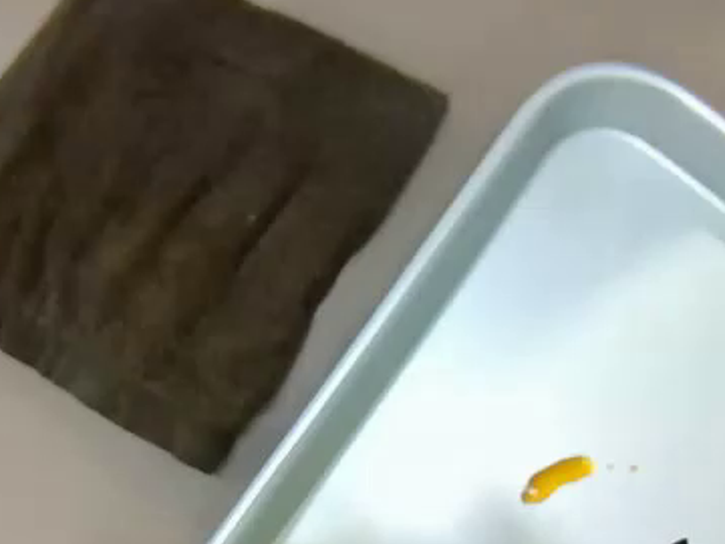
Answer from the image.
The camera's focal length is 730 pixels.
Operator: Checking: how far is the spot at column 345, row 496 from my camera right now? Measure in centimetres. A rough figure will do.
Robot: 24 centimeters.
Operator: what depth is the spot at column 703, row 426 at
Measure in centimetres. A rough figure will do.
Robot: 25 centimeters.
Operator: Could you check which is nearer to the camera, the spot at column 490, row 129 or the spot at column 405, row 462?
Robot: The spot at column 405, row 462.
Operator: What depth would a depth sensor at the camera report for the spot at column 496, row 504? Measure in centimetres. A rough figure will do.
Robot: 24 centimeters.
